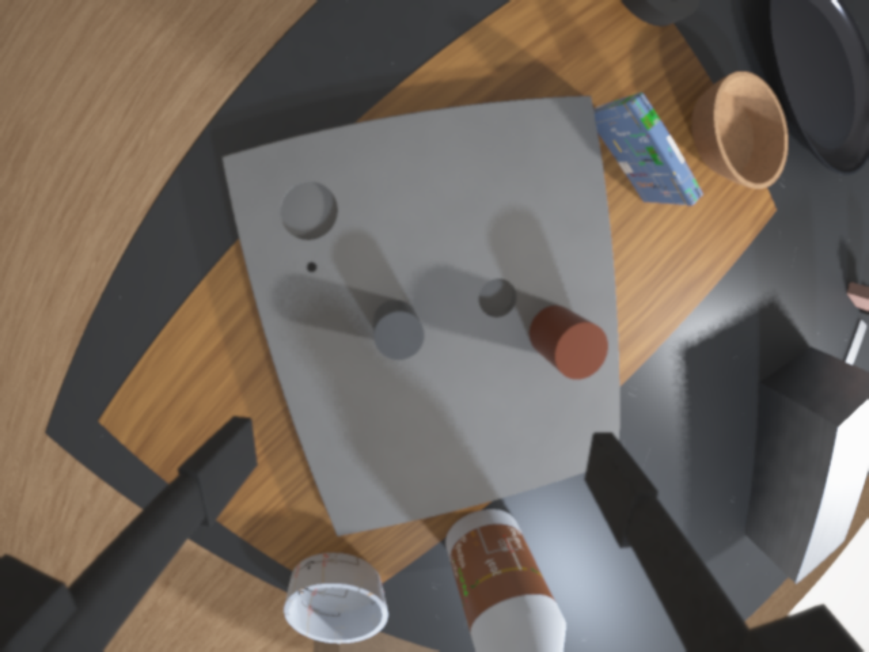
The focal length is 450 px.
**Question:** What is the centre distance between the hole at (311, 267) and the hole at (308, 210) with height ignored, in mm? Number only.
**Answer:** 26

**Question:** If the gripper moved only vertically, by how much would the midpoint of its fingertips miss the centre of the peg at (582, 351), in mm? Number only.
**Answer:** 84

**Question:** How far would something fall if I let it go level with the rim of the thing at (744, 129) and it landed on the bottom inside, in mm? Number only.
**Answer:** 24

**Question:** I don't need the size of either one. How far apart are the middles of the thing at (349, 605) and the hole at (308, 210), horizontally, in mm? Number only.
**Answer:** 248

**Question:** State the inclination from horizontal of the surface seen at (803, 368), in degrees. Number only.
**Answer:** 90

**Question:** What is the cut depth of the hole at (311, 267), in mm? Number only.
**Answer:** 6

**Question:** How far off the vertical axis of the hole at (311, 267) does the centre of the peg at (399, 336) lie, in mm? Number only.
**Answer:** 48

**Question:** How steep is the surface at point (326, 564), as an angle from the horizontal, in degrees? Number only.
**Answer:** 85

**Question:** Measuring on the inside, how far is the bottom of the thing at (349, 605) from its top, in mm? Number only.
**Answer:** 25

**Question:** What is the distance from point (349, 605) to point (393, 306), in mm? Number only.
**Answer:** 229

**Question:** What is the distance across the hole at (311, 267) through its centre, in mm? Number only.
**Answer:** 5

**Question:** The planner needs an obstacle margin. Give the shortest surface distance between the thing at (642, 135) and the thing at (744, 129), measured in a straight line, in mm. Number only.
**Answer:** 39

